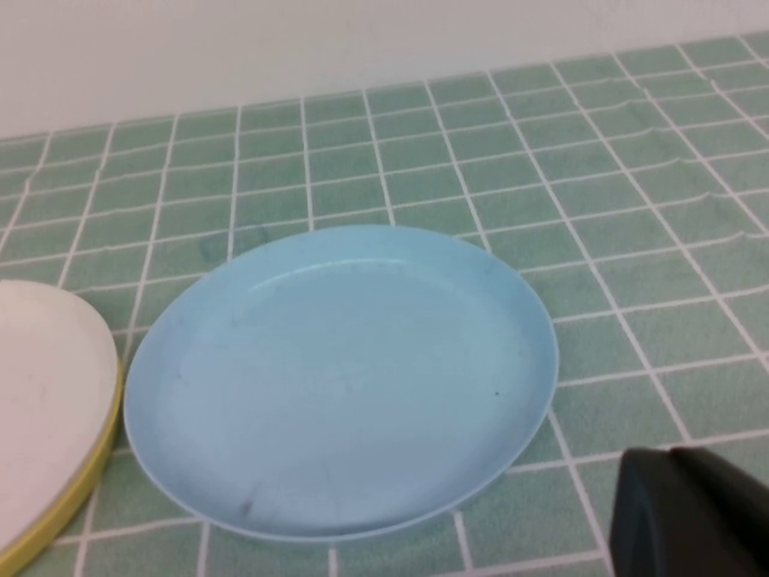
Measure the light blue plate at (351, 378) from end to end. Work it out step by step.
True size: about 18.9 cm
Endpoints: (126, 426), (555, 343)
Size in the image = sqrt((555 - 126)^2 + (426 - 343)^2) = 437 px
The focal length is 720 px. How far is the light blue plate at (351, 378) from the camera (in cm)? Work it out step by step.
Depth = focal length * true size / size in the image = 720 * 18.9 / 437 = 31.1 cm
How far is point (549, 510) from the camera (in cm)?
27.9
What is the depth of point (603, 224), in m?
0.40
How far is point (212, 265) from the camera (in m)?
0.40
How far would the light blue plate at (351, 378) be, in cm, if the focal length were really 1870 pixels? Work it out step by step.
Depth = focal length * true size / size in the image = 1870 * 18.9 / 437 = 80.9 cm
